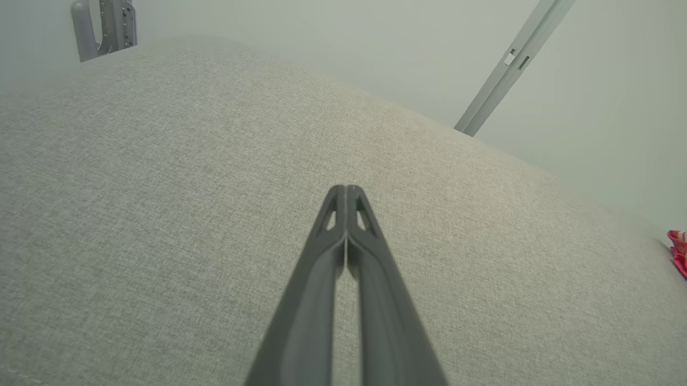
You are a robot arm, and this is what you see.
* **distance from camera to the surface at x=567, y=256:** 30.6 centimetres
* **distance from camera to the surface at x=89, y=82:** 25.0 centimetres
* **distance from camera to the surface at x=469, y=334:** 20.7 centimetres
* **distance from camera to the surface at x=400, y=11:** 64.4 centimetres
